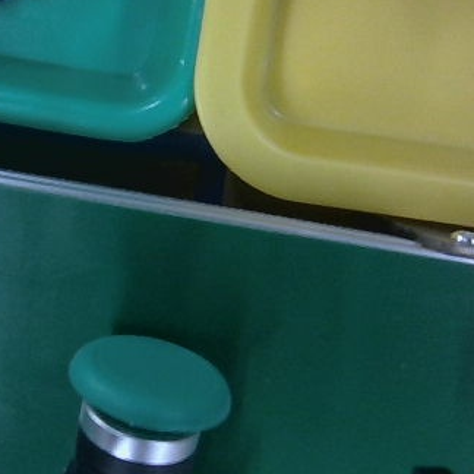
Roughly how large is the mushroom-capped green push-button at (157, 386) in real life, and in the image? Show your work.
Real size ≈ 4.1 cm
Edges: (69, 364), (231, 405)
Apparent size = √((231 - 69)² + (405 - 364)²) = 167 px
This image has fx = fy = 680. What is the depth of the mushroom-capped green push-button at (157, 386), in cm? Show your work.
Depth = focal length · real size / apparent size = 680 · 4.1 / 167 = 16.7 cm
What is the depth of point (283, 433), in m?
0.181
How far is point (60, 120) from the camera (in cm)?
21.0
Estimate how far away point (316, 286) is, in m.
0.173
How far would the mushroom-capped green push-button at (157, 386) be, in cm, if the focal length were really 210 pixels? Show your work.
Depth = focal length · real size / apparent size = 210 · 4.1 / 167 = 5.2 cm
